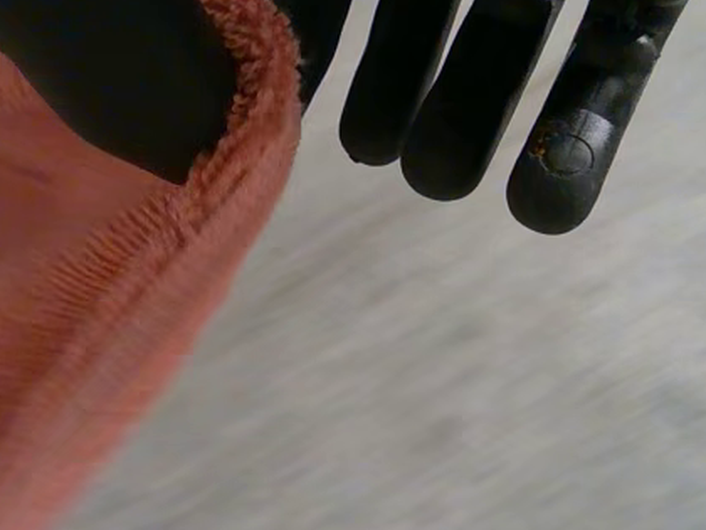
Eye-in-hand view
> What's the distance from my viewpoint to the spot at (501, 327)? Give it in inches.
22.8 in.
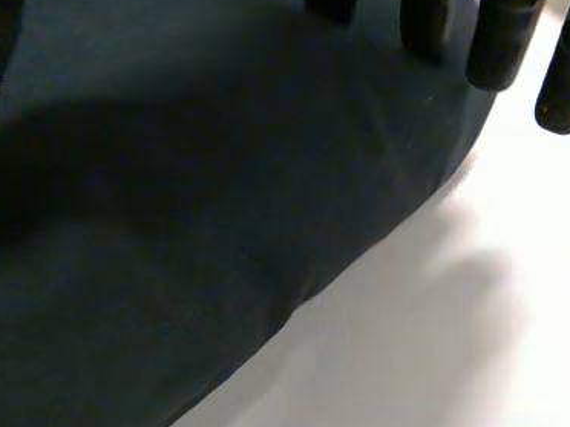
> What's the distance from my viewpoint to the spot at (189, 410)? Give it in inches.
5.0 in.
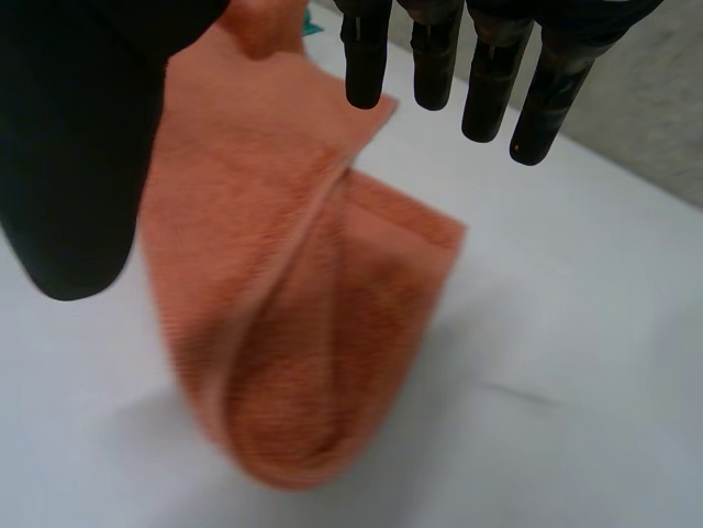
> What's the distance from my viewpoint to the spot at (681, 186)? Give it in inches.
21.7 in.
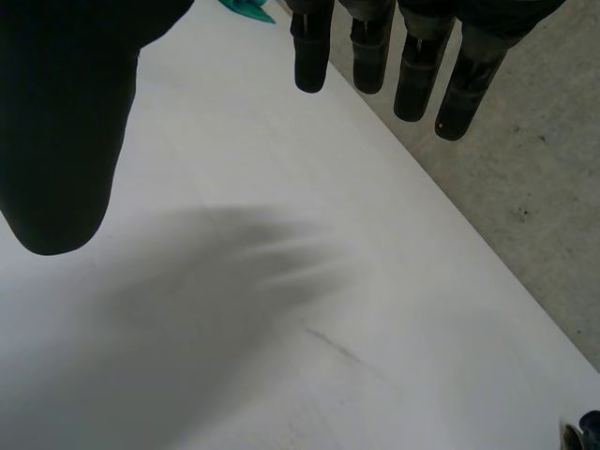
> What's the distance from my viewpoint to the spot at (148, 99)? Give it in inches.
10.7 in.
